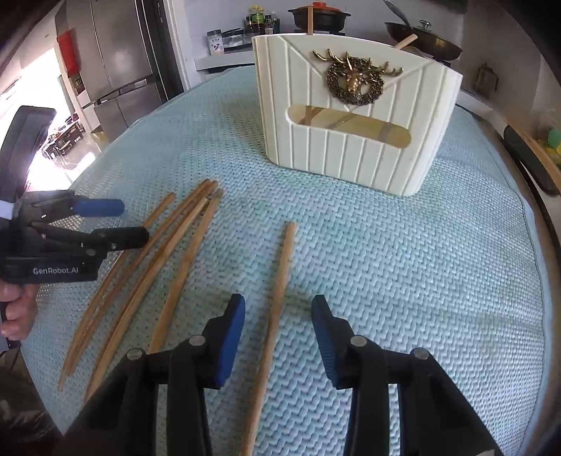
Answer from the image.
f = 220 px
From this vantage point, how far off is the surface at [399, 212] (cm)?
16.0 centimetres
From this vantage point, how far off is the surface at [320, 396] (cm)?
9.5 centimetres
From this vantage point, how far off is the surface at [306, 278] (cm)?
13.6 centimetres
